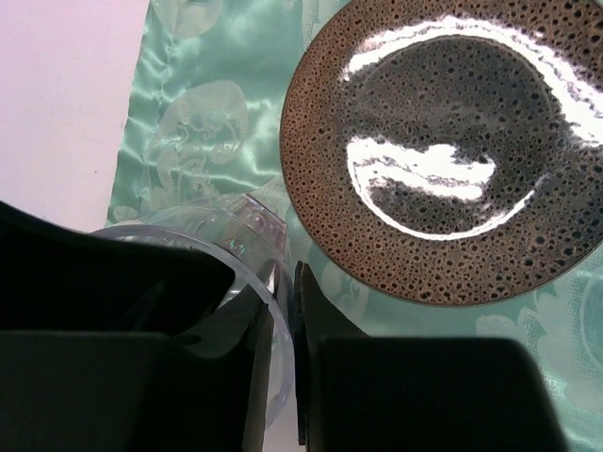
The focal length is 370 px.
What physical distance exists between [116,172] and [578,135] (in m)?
0.375

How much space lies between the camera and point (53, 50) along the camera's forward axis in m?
0.357

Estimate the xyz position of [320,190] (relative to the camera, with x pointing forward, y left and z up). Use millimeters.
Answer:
(288, -15, 32)

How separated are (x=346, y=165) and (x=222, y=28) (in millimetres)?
163

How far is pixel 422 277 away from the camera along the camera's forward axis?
0.890ft

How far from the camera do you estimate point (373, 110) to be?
11.14 inches

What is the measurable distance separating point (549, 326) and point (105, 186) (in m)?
0.390

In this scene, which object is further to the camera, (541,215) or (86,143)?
(86,143)

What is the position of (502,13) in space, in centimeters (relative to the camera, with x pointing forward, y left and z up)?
(25.8, -14.2, 15.5)

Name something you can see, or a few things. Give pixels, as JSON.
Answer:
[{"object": "glass", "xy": [236, 226]}]

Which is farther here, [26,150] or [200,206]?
[26,150]

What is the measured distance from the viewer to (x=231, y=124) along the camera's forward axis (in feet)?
1.024

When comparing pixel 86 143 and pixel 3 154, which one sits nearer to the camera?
pixel 86 143

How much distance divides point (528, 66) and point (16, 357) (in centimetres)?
31.9

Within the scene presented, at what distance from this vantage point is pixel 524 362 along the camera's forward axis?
0.033m

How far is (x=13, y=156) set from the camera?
371 millimetres

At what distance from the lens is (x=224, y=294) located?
0.137 m

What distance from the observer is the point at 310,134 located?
28.9 centimetres
